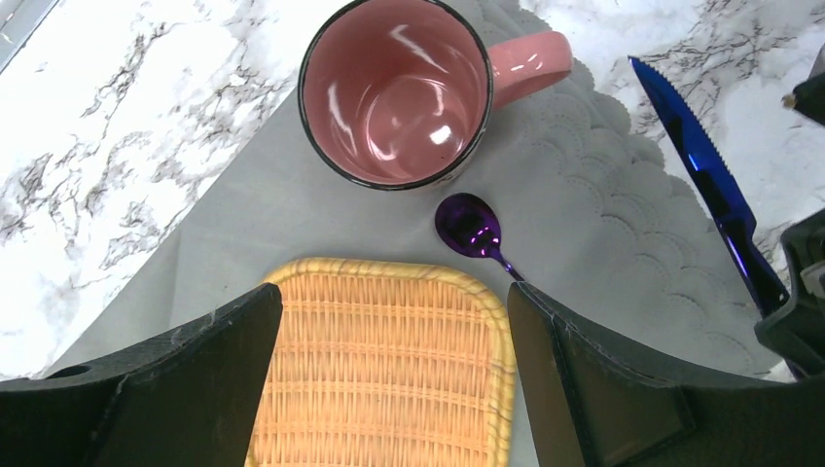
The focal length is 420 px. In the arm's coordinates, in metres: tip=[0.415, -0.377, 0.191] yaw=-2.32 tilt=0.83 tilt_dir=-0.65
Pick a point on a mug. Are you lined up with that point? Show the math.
Mug: pixel (395, 91)
Going straight down, the gripper lands at: (425, 253)
Gap right in the picture ~ -0.021 m
Gap up in the picture ~ 0.113 m
Picture right, in the arm's axes = (cos(yaw), sin(yaw)) = (cos(-2.32), sin(-2.32)) = (-0.681, -0.732)
Picture up, in the arm's axes = (-sin(yaw), cos(yaw)) = (0.732, -0.681)
Move = gap right * picture right + gap up * picture up = -0.021 * (-0.681, -0.732) + 0.113 * (0.732, -0.681) = (0.097, -0.062) m
Goal = tip + move = (0.415, -0.377) + (0.097, -0.062) = (0.512, -0.439) m
Length of the move = sqrt(0.097**2 + (-0.062)**2) = 0.115 m
Lined up (within 0.02 m)? 0.115 >= 0.02, so no
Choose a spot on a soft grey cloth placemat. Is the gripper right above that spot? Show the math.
Soft grey cloth placemat: pixel (603, 225)
Going straight down, the gripper lands at: (425, 253)
Gap right in the picture ~ 0.125 m
Gap up in the picture ~ 0.022 m
Picture right, in the arm's axes = (cos(yaw), sin(yaw)) = (cos(-2.32), sin(-2.32)) = (-0.681, -0.732)
Picture up, in the arm's axes = (-sin(yaw), cos(yaw)) = (0.732, -0.681)
Move = gap right * picture right + gap up * picture up = 0.125 * (-0.681, -0.732) + 0.022 * (0.732, -0.681) = (-0.069, -0.106) m
Goal = tip + move = (0.415, -0.377) + (-0.069, -0.106) = (0.346, -0.483) m
Length of the move = sqrt((-0.069)**2 + (-0.106)**2) = 0.126 m
Lined up (within 0.02 m)? 0.126 >= 0.02, so no
